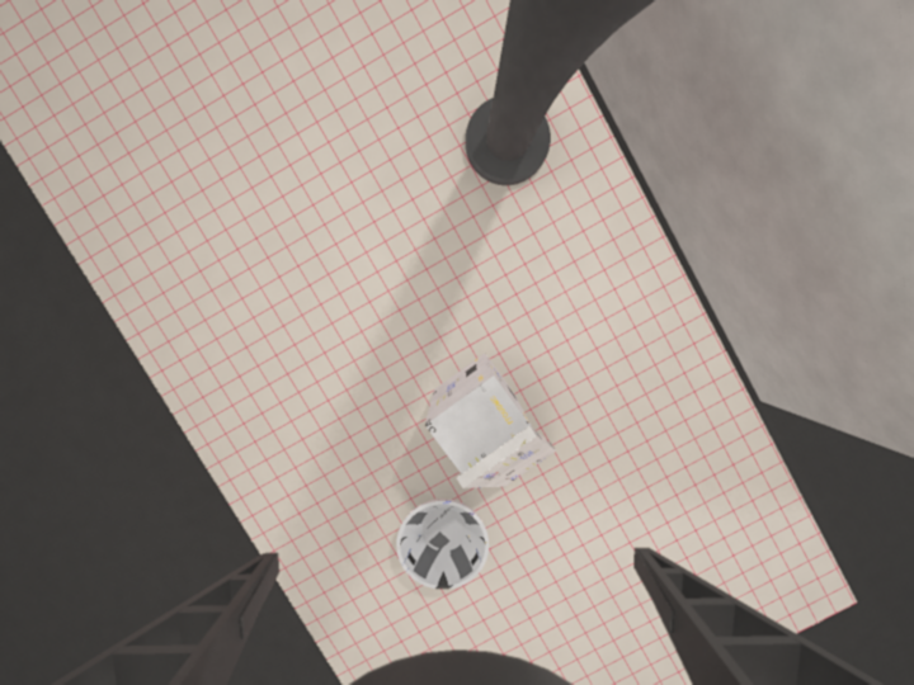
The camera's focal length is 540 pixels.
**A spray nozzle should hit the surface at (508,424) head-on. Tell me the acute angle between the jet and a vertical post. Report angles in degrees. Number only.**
0

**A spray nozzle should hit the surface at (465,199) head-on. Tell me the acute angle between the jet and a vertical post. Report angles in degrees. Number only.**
0

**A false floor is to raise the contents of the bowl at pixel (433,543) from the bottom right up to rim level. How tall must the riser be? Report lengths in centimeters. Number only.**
4.2

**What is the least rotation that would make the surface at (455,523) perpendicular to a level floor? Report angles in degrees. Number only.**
89

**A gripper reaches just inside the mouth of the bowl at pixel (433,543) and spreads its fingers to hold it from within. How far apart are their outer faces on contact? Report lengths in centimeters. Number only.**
9.2

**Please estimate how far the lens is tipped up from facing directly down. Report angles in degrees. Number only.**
6

